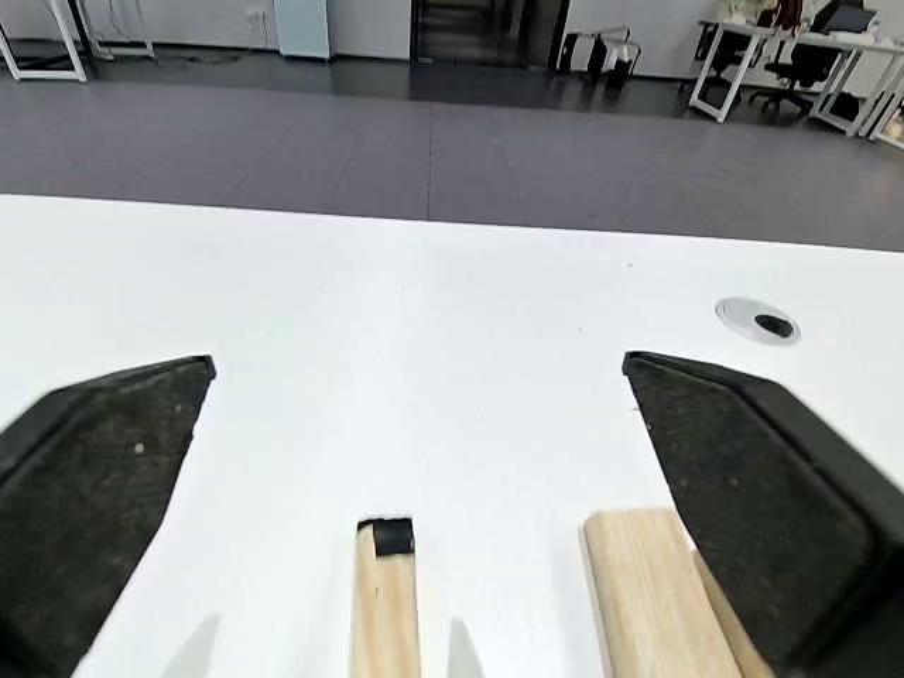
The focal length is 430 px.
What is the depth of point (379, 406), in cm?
26.2
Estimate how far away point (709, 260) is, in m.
0.436
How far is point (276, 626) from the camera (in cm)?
17.1
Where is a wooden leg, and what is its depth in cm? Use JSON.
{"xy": [387, 649], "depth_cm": 14.6}
